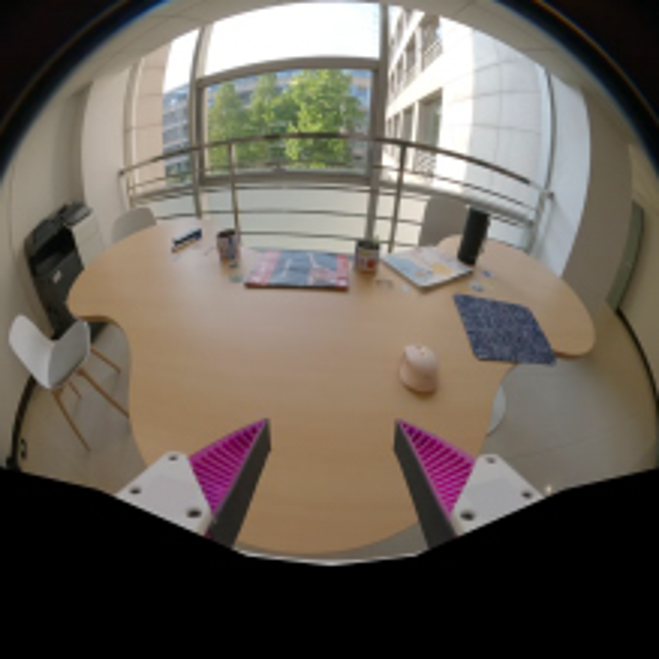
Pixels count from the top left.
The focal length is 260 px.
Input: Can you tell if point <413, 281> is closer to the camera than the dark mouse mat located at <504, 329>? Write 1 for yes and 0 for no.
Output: 0
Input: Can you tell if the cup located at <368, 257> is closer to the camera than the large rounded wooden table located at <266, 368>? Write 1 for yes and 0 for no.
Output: 0
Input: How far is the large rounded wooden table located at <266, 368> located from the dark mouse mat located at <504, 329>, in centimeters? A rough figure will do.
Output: 60 centimeters
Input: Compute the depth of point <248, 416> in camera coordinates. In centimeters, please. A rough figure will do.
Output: 41 centimeters
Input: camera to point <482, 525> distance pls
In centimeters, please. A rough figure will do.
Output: 5 centimeters
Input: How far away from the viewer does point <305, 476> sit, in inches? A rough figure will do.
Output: 13 inches
